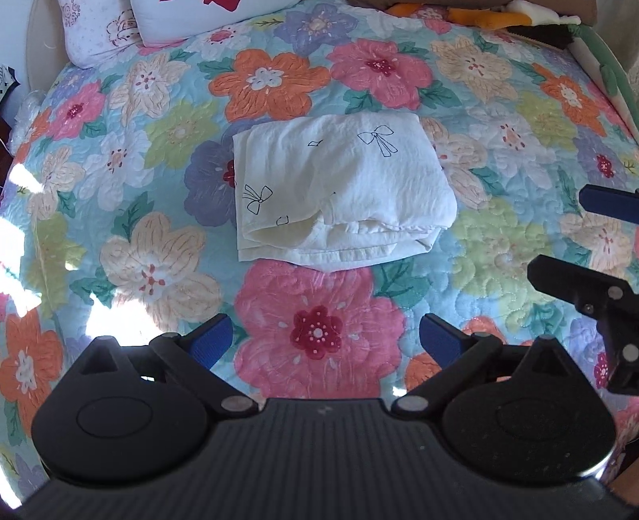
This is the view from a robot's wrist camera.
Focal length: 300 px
How do the white garment at column 339, row 187 and the flower quilt at column 319, row 328 compare, which is closer to the camera?
white garment
Please tell me the depth of point column 400, row 197 as seen from the camera. Report lengths in centimeters. Leave out the unit.
23.1
How much farther than point column 124, row 373 is point column 127, row 216 from the camera (centimeters)? Leave out the unit.
25.5
Please report the distance between the lens and point column 195, row 134. Report lengths in centimeters. Leave out the unit.
36.2
I'd like to know which is nearer the camera: point column 339, row 226 or point column 180, row 242.
point column 339, row 226
What's the depth to point column 575, row 322 (centimeters)? Leave out the unit.
24.2
What distance is there between the flower quilt at column 319, row 328 and the white garment at column 339, row 187 (centimeters)? Leave out the unit.
12.5
